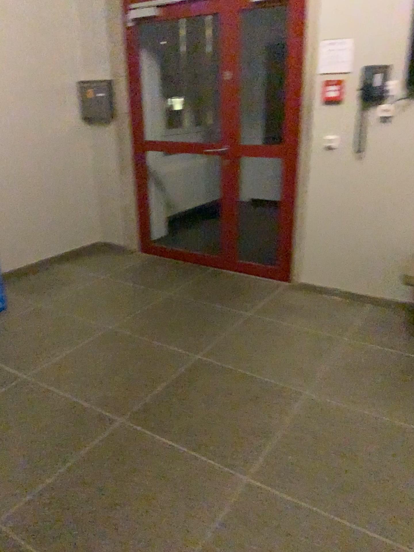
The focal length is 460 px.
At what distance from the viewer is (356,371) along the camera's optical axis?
2.57 metres

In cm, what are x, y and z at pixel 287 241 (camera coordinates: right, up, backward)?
(65, 23, -368)

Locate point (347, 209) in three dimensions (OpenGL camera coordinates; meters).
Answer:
(1.03, 0.44, -3.34)

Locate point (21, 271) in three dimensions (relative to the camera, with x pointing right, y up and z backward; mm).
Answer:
(-1660, -16, -4113)

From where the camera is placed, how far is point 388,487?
5.92 ft

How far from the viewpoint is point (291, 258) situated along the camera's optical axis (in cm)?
373

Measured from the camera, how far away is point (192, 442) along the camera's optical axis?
2064mm

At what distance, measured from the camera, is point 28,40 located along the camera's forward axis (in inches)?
149

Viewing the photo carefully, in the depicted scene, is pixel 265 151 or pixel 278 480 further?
pixel 265 151

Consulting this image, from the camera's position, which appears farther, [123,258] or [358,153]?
[123,258]

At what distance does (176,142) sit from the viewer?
417 cm

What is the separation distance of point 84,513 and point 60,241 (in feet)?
10.1

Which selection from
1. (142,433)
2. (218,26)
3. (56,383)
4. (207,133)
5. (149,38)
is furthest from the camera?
(207,133)

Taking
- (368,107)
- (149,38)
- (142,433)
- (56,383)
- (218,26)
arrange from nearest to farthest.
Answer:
(142,433) < (56,383) < (368,107) < (218,26) < (149,38)

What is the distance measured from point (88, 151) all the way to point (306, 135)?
2.12m

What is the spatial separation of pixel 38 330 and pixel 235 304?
140cm

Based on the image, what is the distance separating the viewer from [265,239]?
14.9 feet

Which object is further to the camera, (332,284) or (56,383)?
(332,284)

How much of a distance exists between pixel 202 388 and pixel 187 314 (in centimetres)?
90

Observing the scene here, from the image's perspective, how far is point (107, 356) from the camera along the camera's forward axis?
2.78 m

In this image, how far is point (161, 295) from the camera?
11.8ft

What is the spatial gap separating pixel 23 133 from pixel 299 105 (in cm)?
234

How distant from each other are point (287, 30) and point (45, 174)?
7.86 ft
